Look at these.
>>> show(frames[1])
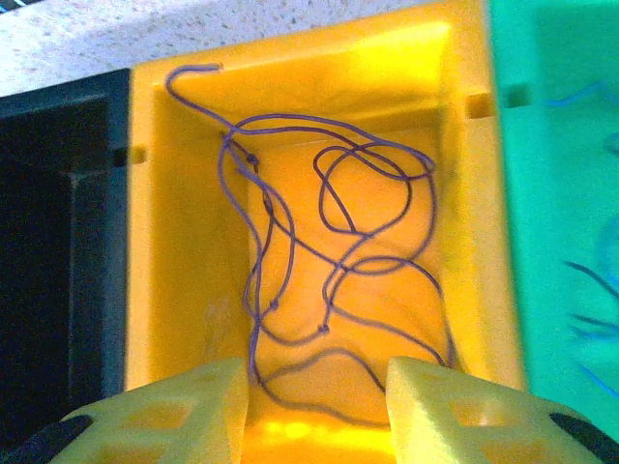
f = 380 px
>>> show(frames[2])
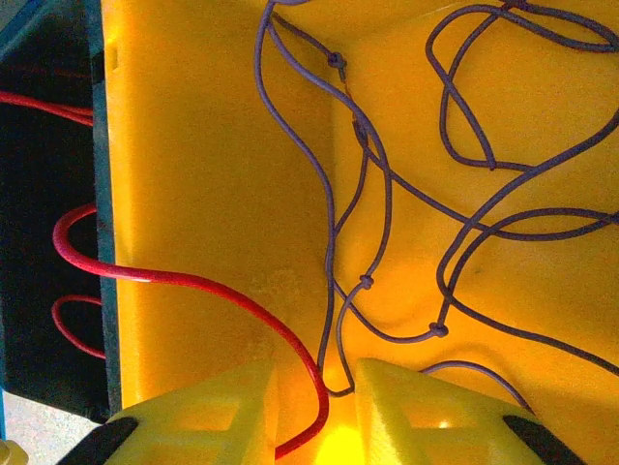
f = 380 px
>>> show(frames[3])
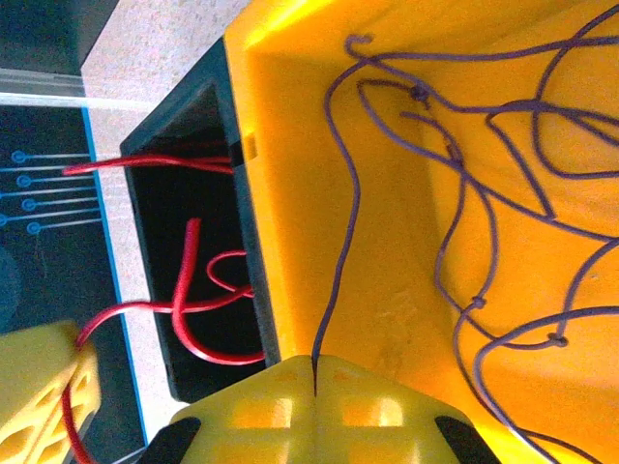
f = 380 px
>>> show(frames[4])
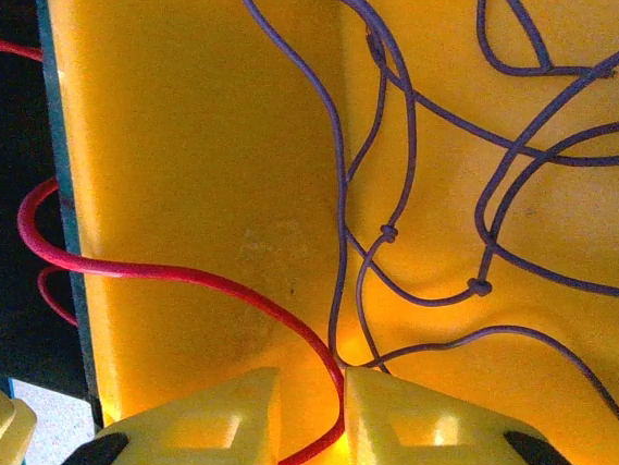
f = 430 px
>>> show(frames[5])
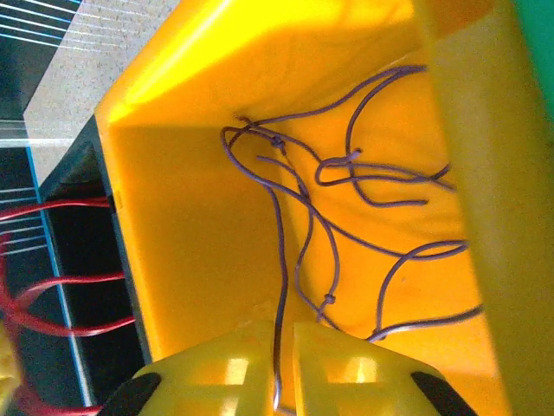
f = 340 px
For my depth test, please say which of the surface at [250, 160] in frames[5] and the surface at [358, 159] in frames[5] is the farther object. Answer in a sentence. Depth comparison of the surface at [250, 160] in frames[5] and the surface at [358, 159] in frames[5]: the farther is the surface at [250, 160] in frames[5].
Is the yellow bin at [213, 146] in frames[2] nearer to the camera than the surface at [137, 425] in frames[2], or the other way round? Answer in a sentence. For the surface at [137, 425] in frames[2] versus the yellow bin at [213, 146] in frames[2], closer to the camera is the surface at [137, 425] in frames[2].
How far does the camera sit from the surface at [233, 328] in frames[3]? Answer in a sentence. From where the picture was taken, the surface at [233, 328] in frames[3] is about 22.4 centimeters away.
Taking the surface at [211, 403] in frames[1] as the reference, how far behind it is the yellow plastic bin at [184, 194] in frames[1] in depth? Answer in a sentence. Taking the surface at [211, 403] in frames[1] as the reference, the yellow plastic bin at [184, 194] in frames[1] is farther away by 8.0 centimeters.
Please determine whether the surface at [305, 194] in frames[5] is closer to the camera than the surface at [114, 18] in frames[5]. yes
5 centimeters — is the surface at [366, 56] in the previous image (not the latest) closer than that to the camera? no
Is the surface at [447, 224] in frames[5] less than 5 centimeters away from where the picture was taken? no
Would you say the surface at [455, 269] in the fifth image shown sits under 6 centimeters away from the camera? no
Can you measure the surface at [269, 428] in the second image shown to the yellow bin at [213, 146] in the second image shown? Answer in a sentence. The distance of the surface at [269, 428] in the second image shown from the yellow bin at [213, 146] in the second image shown is about 6.7 centimeters.
